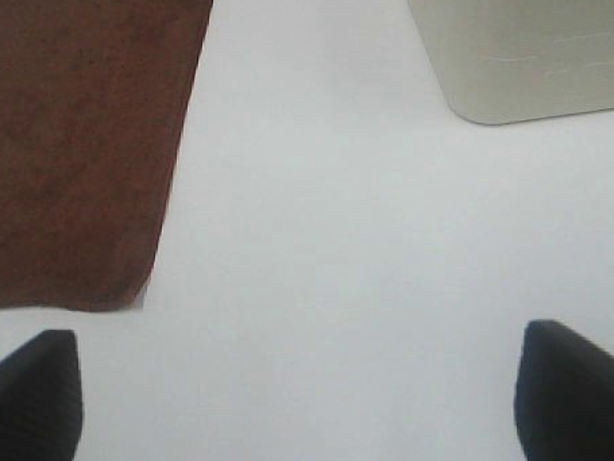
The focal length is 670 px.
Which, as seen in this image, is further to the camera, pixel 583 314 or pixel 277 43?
pixel 277 43

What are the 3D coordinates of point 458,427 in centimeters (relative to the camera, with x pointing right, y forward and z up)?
(7.3, 33.6, -9.5)

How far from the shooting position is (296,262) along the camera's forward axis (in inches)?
15.43

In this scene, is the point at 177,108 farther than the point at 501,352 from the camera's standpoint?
Yes

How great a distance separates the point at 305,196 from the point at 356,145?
0.053m

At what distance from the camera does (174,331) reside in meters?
0.370

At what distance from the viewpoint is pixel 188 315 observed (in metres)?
0.375

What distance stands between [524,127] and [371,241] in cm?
13.6

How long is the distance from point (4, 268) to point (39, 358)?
32.2cm

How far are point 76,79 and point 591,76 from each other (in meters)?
0.347

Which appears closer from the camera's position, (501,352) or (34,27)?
(501,352)

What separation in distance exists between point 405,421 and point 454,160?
173mm

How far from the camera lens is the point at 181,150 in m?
0.443

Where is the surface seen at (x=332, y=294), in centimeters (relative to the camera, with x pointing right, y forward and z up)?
(1.4, 38.0, -3.5)

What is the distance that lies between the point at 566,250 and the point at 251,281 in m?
0.180

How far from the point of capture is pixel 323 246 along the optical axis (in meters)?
0.398

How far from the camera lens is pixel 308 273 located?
0.388 metres

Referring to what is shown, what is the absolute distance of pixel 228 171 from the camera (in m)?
0.432

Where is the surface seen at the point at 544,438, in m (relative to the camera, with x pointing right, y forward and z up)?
(0.038, 0.112, -0.033)

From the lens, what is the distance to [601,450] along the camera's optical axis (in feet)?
0.312

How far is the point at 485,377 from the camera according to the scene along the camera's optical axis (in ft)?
1.149
